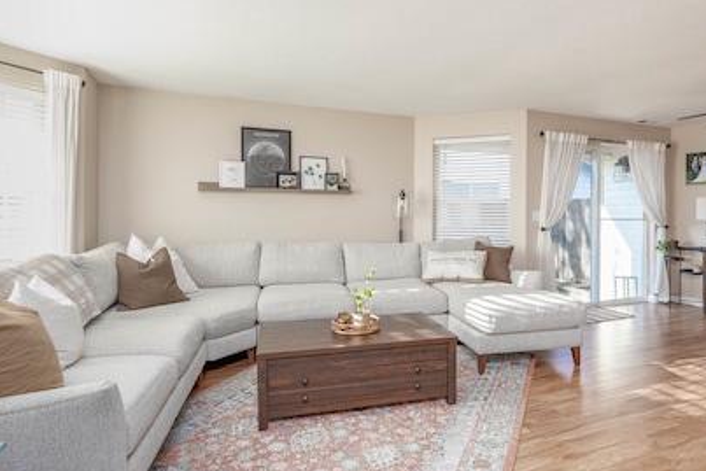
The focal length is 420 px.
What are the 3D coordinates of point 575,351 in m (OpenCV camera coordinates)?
(1.75, 0.89, 3.19)

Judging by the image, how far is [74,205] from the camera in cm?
350

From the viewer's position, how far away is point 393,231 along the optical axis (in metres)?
4.92

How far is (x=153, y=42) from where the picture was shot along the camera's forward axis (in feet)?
9.64

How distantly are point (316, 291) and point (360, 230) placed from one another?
51.7 inches

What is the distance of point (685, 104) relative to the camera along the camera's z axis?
13.1 ft

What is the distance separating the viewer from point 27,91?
3.26m

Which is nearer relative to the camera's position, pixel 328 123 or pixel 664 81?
pixel 664 81

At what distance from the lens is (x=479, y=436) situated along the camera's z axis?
2266 mm

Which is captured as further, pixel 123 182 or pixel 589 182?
pixel 589 182

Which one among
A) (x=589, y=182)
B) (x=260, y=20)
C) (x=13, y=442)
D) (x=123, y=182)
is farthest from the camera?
(x=589, y=182)

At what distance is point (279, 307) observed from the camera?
340cm

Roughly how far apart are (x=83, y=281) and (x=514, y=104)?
162 inches

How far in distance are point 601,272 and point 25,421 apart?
222 inches

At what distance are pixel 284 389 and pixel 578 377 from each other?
210 cm

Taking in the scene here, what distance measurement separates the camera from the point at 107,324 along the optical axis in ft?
9.24

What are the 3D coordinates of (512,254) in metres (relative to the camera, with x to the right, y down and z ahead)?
(1.76, 0.19, 4.44)

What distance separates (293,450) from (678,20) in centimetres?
321

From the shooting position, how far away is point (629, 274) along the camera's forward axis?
5336 millimetres

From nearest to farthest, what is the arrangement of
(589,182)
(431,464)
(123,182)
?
(431,464), (123,182), (589,182)

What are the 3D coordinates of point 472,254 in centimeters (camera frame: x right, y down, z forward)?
(122, 17, 412)

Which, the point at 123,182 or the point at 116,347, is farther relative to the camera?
the point at 123,182

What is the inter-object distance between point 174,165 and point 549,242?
13.6ft
